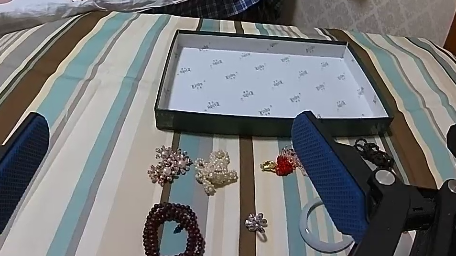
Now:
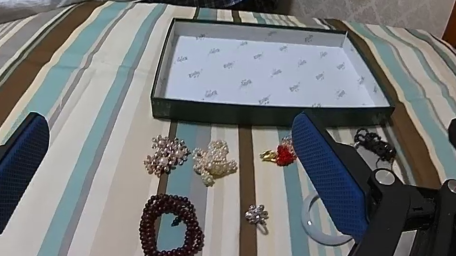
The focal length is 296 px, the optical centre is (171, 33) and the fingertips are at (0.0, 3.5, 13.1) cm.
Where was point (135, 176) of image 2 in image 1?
[138, 185]
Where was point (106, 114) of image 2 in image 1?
[111, 124]
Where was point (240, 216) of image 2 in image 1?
[240, 224]
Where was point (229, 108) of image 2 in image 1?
[231, 119]
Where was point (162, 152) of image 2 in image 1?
[165, 162]
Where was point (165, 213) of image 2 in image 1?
[168, 221]
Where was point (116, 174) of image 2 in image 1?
[121, 183]
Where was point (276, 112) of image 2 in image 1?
[276, 123]
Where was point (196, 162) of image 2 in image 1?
[198, 171]
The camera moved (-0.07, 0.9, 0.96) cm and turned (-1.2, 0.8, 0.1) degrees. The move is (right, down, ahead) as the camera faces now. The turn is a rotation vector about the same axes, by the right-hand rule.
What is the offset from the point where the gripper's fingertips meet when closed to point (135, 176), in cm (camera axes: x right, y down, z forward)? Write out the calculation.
Same point in image 1: (138, 185)
Lens distortion: too large to triangulate
Estimated depth ≈ 28.0 cm
Right of the camera ≈ -3.8 cm
Down from the camera ≈ 14.8 cm
Offset = (right, down, depth) - fingertips = (-3.8, 14.8, 28.0) - (0.0, 3.5, 13.1) = (-3.8, 11.3, 14.9) cm
Is that point where the fingertips would close? no
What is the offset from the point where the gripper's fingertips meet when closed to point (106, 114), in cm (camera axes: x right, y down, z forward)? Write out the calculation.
Same point in image 1: (111, 124)
Lens distortion: small
With the camera's turn undone = (111, 124) rotated by (1.2, -0.8, -0.1) degrees = (107, 118)
Parallax in y = 118 - 114 = 4 px, too small to triangulate
Estimated depth ≈ 35.8 cm
Right of the camera ≈ -8.2 cm
Down from the camera ≈ 10.2 cm
Offset = (right, down, depth) - fingertips = (-8.2, 10.2, 35.8) - (0.0, 3.5, 13.1) = (-8.2, 6.7, 22.7) cm
Is that point where the fingertips would close? no
